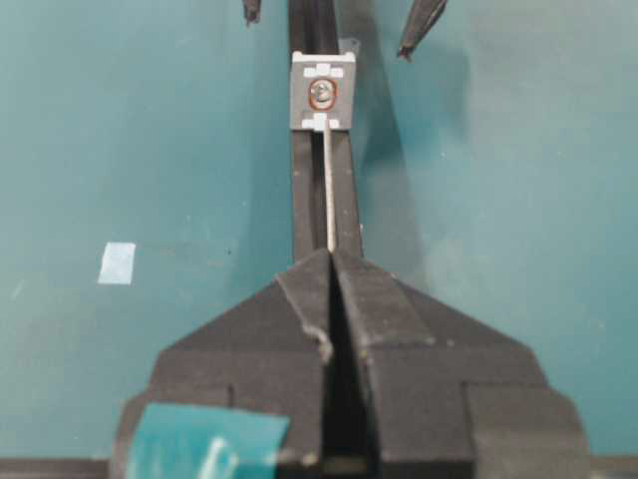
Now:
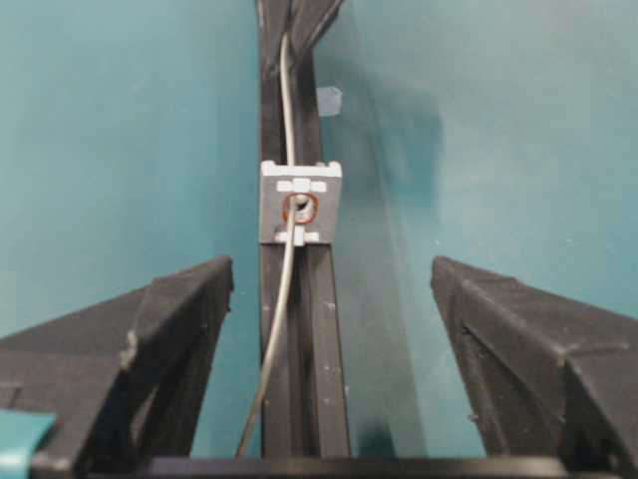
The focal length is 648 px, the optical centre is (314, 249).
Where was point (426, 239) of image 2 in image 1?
[433, 150]
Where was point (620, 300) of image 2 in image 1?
[603, 196]
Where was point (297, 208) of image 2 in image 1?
[320, 94]
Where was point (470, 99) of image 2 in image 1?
[473, 43]
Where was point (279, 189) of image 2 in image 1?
[305, 74]
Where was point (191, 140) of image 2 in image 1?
[231, 78]
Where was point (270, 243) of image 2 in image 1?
[299, 130]
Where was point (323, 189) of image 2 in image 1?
[341, 74]
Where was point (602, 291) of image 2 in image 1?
[587, 189]
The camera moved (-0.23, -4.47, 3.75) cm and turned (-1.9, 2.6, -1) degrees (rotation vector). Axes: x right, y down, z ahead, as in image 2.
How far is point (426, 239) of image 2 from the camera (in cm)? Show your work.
Match in image 1: (433, 150)
Lens distortion: small
Corrected for the turn = (433, 150) rotated by (1.9, -2.6, 1) degrees = (405, 131)
Disparity in y = 131 − 239 = -108 px
Pixels from centre = 131 − 249 = -118 px
Depth = (focal length × move down − pixels from centre × move ahead) / disparity = (648 × (-4.47) − (-118) × 3.75) / (-108) = (-2896.56 − (-442.5)) / (-108) = -2454.06 / (-108) = 22.7 cm
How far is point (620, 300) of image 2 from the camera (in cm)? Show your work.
Match in image 1: (603, 196)
Lens distortion: small
Corrected for the turn = (603, 196) rotated by (1.9, -2.6, 1) degrees = (570, 180)
Disparity in y = 180 − 300 = -120 px
Pixels from centre = 180 − 249 = -69 px
Depth = (focal length × move down − pixels from centre × move ahead) / disparity = (648 × (-4.47) − (-69) × 3.75) / (-120) = (-2896.56 − (-258.75)) / (-120) = -2637.81 / (-120) = 22.0 cm
